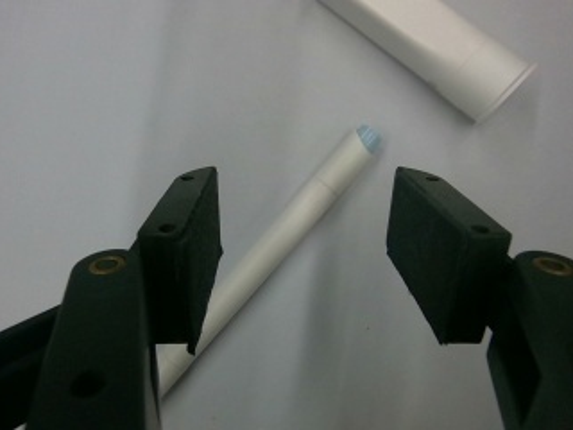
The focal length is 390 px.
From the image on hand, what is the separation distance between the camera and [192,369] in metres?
0.160

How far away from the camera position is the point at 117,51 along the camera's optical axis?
179 mm

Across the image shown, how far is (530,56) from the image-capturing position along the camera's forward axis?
155mm

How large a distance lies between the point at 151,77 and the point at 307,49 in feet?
0.235

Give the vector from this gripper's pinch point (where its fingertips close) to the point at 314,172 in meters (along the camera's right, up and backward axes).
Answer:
(0.009, 0.013, -0.054)

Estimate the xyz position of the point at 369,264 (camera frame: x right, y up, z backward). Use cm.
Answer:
(3.3, -2.0, -15.5)

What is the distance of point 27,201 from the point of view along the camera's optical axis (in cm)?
17.8

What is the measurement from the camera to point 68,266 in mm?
172

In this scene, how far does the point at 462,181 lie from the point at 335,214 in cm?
5.1

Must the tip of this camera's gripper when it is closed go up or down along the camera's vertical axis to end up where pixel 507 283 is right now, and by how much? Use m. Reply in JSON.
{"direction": "down", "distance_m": 0.017}

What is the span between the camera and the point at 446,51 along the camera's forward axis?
0.449 ft

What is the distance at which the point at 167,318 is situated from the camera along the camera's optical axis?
0.079 metres

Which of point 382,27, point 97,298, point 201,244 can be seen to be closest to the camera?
point 97,298

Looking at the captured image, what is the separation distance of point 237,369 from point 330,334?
4.1cm

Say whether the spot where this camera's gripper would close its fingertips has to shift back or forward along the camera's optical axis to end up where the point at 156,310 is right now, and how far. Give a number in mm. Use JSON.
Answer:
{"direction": "back", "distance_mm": 29}

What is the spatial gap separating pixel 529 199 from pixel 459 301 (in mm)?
96

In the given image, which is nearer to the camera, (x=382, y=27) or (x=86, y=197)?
(x=382, y=27)

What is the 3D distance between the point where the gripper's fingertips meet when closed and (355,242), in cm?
5.7

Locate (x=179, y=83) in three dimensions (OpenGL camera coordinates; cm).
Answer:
(-4.8, 5.9, -17.4)

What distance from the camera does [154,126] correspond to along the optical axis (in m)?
0.173

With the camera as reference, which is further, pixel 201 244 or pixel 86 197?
pixel 86 197

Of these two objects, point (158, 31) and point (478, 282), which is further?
point (158, 31)

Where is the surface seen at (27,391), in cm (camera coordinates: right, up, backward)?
(-4.3, -2.9, -6.3)

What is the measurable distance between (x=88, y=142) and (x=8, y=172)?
0.043 m

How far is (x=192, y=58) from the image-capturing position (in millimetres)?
174

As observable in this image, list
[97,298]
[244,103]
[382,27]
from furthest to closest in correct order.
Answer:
1. [244,103]
2. [382,27]
3. [97,298]

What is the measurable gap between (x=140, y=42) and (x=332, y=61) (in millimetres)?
89
